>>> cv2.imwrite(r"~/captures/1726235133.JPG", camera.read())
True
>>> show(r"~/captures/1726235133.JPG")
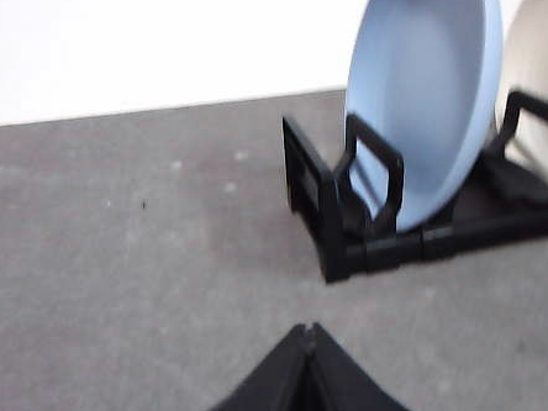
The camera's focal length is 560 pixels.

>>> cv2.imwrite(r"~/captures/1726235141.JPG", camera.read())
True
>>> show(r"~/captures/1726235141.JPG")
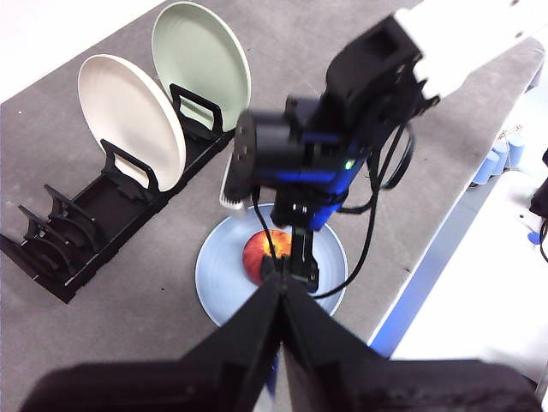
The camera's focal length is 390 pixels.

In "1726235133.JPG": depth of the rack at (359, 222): 15.6 inches
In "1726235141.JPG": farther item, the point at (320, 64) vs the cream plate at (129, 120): the point at (320, 64)
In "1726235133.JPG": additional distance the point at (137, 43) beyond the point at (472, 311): 14.9 inches
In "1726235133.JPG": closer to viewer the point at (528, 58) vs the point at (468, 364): the point at (468, 364)
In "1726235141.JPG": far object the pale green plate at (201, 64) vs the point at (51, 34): the point at (51, 34)
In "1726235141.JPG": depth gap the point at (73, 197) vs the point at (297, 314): 20.5 inches
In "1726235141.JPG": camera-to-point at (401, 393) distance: 2.0 inches
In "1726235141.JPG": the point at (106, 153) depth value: 23.6 inches
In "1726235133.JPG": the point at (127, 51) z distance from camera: 28.2 inches
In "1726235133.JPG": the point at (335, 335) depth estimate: 12.9 inches
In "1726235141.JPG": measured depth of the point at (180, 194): 24.2 inches
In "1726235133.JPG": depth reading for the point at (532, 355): 11.7 inches
